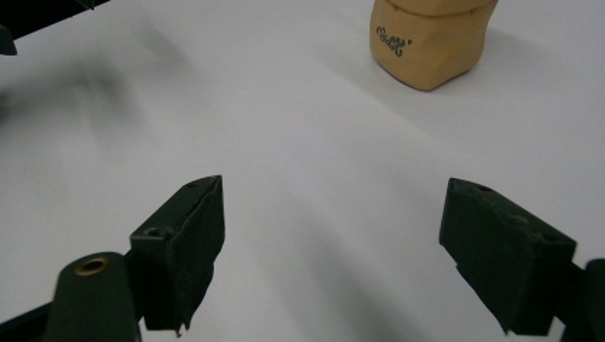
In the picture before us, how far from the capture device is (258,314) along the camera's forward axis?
15.7cm

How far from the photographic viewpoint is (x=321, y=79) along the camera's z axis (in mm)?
259

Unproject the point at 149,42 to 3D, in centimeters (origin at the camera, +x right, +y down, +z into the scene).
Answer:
(-17.7, -15.2, 35.9)

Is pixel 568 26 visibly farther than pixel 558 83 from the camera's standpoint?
Yes

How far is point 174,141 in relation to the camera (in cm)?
24.7

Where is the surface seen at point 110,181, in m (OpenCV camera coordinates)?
(-0.145, 0.007, 0.234)

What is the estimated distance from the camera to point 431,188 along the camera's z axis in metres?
0.180

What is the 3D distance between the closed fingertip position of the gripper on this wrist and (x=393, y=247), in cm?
7.3

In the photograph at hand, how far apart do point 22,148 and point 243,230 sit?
0.245m

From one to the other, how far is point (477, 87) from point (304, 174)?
141 mm

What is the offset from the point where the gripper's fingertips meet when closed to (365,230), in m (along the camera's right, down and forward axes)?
(0.027, 0.024, 0.060)

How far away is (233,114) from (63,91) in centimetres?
21.6

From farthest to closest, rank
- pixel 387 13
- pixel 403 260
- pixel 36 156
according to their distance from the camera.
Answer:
pixel 36 156 → pixel 387 13 → pixel 403 260

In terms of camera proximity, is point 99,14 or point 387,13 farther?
point 99,14

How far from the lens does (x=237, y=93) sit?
26.9 cm

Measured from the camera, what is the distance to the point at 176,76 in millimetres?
304

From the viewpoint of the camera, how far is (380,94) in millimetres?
235

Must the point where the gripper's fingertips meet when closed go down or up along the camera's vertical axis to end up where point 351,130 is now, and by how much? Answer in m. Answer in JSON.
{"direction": "up", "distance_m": 0.038}

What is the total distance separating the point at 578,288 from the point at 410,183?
12.4 centimetres

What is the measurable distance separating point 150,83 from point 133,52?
0.081 metres

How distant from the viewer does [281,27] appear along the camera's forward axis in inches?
12.67

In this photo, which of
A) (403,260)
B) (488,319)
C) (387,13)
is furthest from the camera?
(387,13)

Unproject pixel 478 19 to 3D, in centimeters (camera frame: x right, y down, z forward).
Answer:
(11.1, -9.6, 19.3)

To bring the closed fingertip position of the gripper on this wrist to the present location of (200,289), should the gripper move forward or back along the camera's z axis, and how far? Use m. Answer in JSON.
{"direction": "back", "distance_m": 0.033}

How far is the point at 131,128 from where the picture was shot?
0.877ft

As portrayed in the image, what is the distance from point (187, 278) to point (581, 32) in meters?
0.324

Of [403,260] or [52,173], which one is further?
[52,173]
